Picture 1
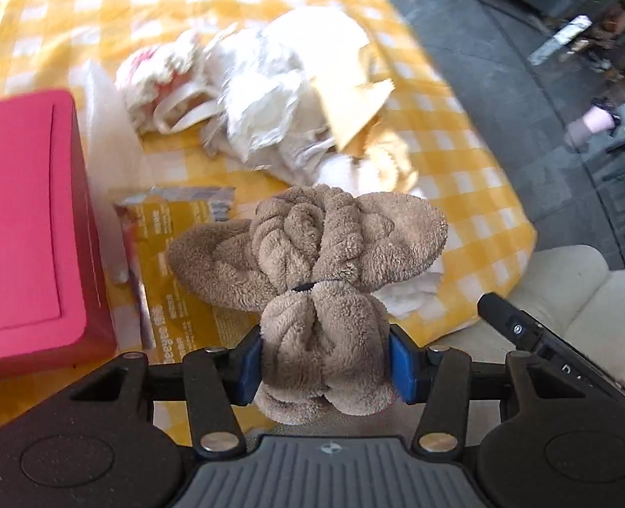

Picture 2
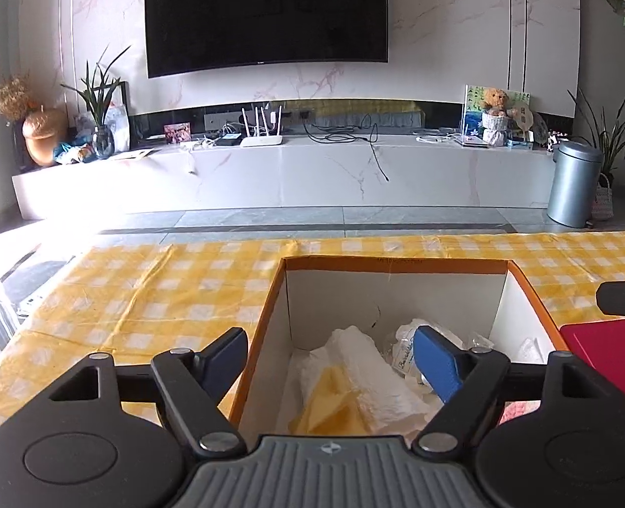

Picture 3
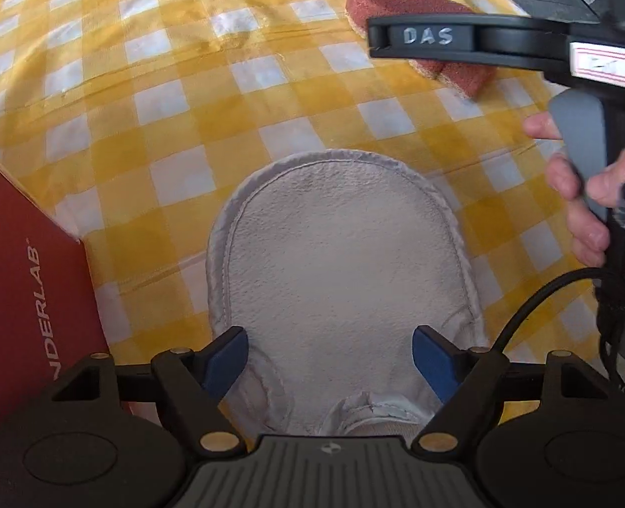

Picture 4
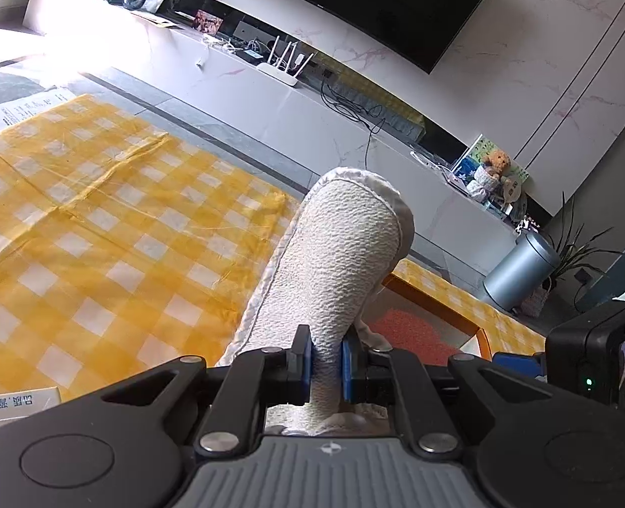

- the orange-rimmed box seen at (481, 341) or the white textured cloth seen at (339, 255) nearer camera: The white textured cloth
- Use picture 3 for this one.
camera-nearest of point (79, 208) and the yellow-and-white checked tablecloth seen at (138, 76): Point (79, 208)
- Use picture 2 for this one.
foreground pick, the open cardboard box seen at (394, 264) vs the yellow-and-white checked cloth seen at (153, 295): The open cardboard box
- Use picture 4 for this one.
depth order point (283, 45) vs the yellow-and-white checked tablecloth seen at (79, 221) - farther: Point (283, 45)
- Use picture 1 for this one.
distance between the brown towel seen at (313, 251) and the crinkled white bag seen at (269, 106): 14.5cm
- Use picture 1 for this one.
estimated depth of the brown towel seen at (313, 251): 14.3cm
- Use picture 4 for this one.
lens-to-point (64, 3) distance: 131.6cm
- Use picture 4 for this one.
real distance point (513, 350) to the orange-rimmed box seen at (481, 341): 34.7cm
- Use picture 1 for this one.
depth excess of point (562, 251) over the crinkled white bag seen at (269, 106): 38.8cm
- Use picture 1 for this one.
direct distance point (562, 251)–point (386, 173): 57.7cm
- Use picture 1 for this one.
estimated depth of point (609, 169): 188.8cm
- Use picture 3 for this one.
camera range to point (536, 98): 24.8cm
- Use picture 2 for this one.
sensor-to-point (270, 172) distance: 171.8cm
